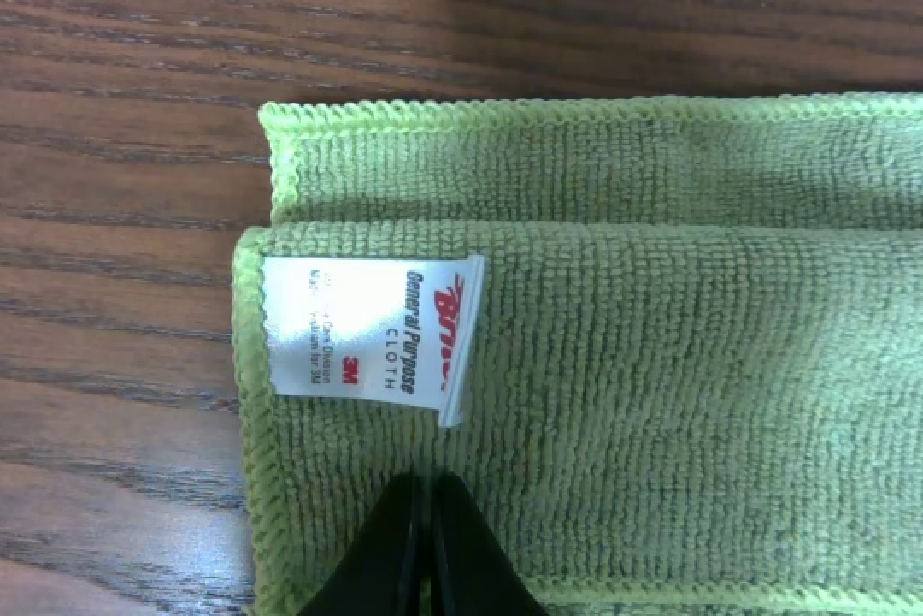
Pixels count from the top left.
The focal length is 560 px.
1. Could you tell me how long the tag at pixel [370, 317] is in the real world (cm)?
3.2 cm
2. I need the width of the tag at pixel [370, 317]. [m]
0.022 m
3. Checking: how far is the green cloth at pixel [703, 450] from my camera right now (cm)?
8.9 cm
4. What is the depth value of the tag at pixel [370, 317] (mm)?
84 mm
